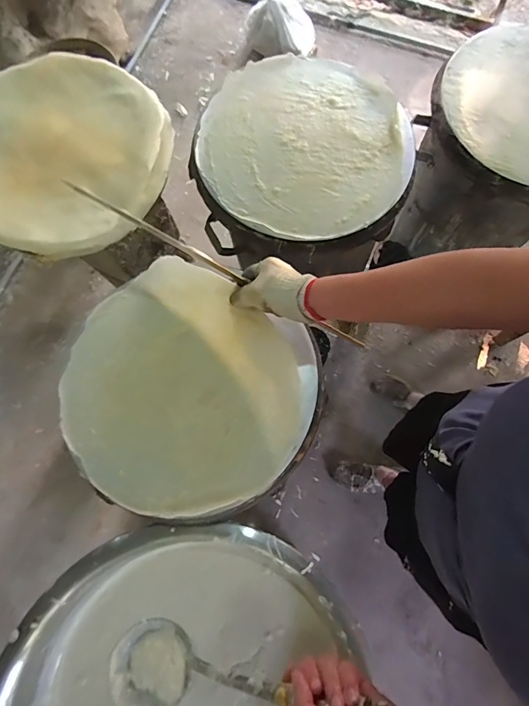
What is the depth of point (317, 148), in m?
0.707
